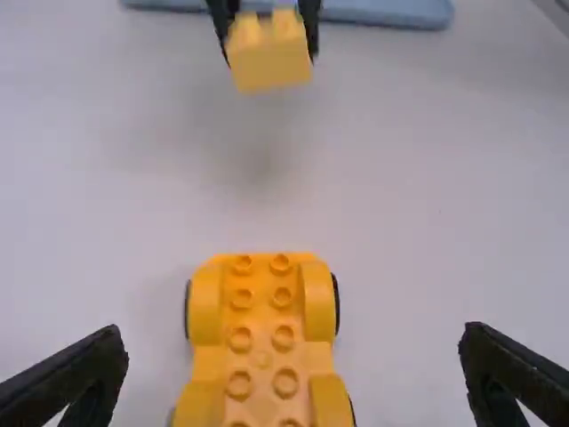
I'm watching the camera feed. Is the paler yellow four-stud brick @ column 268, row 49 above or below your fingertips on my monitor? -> Above
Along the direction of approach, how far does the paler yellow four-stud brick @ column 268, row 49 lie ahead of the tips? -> 8.3 cm
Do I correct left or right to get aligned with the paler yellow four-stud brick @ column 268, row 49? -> Left
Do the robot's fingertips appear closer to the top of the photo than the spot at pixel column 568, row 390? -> Yes
